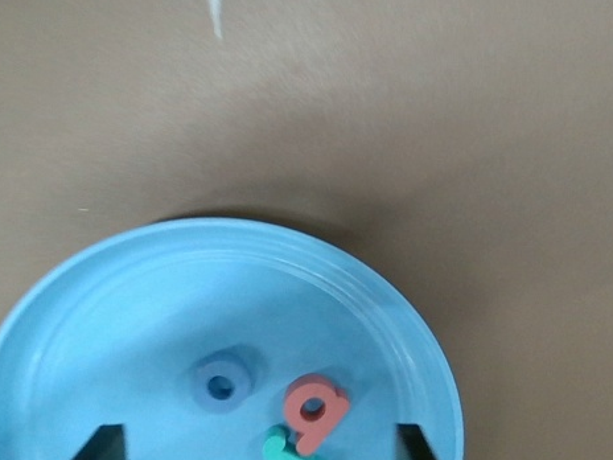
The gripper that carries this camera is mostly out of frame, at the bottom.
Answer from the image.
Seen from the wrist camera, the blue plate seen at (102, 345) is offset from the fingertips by 7.1 centimeters left.
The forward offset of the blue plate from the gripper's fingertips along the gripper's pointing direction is 5.5 centimeters.
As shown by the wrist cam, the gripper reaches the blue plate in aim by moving up.
